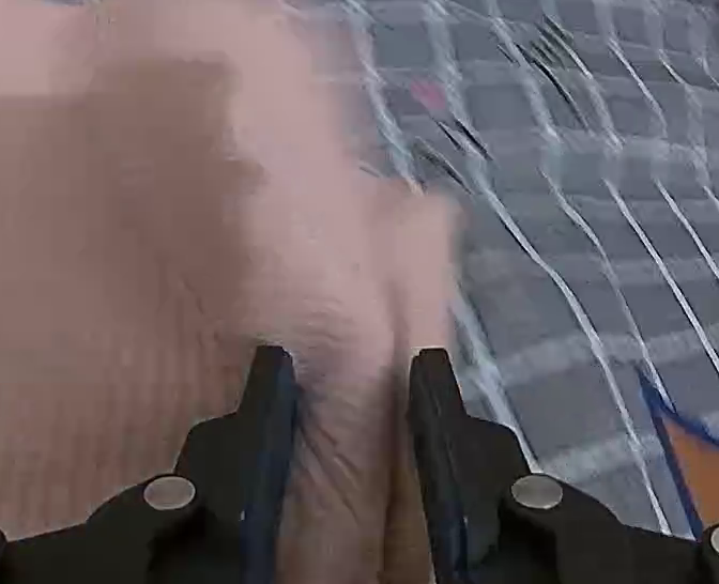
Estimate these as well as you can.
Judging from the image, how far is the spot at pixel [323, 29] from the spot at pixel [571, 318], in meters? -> ~0.175 meters
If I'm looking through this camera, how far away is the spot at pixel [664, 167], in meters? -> ~0.330 meters
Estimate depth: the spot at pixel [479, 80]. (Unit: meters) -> ~0.301 meters
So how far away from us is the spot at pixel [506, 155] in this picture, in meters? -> ~0.285 meters
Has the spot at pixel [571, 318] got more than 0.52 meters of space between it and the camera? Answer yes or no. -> No
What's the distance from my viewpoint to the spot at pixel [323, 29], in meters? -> ~0.291 meters
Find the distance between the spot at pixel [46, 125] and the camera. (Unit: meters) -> ~0.154 meters
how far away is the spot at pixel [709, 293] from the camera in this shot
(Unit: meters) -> ~0.284 meters
